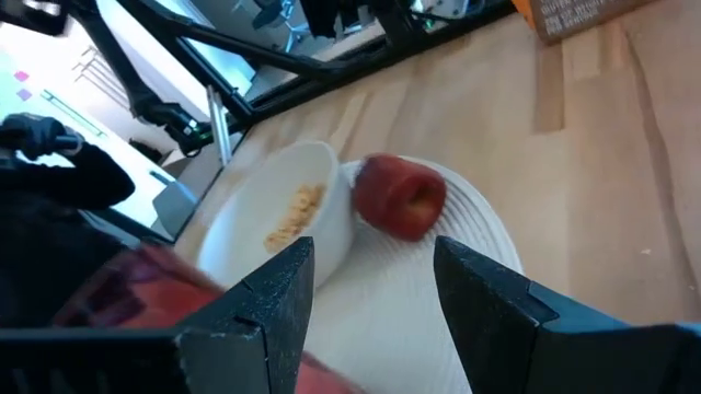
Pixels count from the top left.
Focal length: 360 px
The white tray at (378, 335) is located 161 mm from the end effector's fingertips.
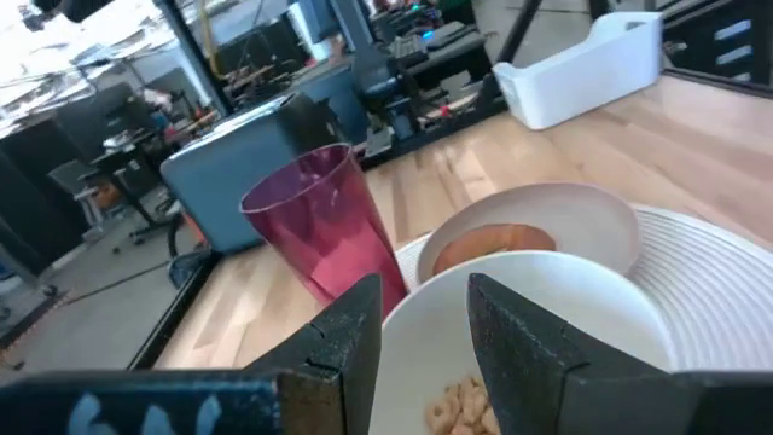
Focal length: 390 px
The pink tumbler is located 156 mm from the end effector's fingertips.
